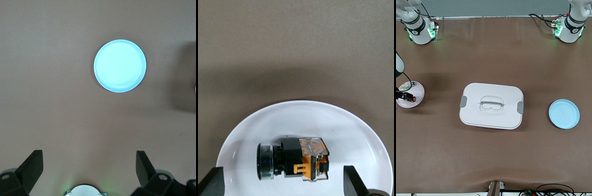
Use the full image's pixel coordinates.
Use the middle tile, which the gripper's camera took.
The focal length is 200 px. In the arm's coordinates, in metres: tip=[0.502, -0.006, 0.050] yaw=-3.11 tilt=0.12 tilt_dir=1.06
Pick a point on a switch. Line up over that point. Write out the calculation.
Switch: pixel (292, 159)
Going straight down, the gripper lands at: (286, 156)
Error right in the picture ≈ 0.006 m
Error up in the picture ≈ -0.003 m
Picture right, in the arm's axes = (cos(yaw), sin(yaw)) = (cos(-3.11), sin(-3.11)) = (-1.000, -0.032)
Picture up, in the arm's axes = (-sin(yaw), cos(yaw)) = (0.032, -1.000)
Move = error right × picture right + error up × picture up = 0.006 × (-1.000, -0.032) + (-0.003) × (0.032, -1.000) = (-0.006, 0.003) m
Goal = tip + move = (0.502, -0.006) + (-0.006, 0.003) = (0.496, -0.003) m
Distance to move = √((-0.006)² + 0.003²) = 0.007 m
Already lined up (within 0.02 m)? 0.007 < 0.02, so yes
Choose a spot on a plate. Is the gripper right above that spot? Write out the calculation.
Plate: pixel (358, 137)
Going straight down, the gripper lands at: (286, 156)
Error right in the picture ≈ 0.072 m
Error up in the picture ≈ 0.004 m
Picture right, in the arm's axes = (cos(yaw), sin(yaw)) = (cos(-3.11), sin(-3.11)) = (-1.000, -0.032)
Picture up, in the arm's axes = (-sin(yaw), cos(yaw)) = (0.032, -1.000)
Move = error right × picture right + error up × picture up = 0.072 × (-1.000, -0.032) + 0.004 × (0.032, -1.000) = (-0.072, -0.006) m
Goal = tip + move = (0.502, -0.006) + (-0.072, -0.006) = (0.430, -0.012) m
Distance to move = √((-0.072)² + (-0.006)²) = 0.072 m
Lined up (within 0.02 m)? 0.072 ≥ 0.02, so no
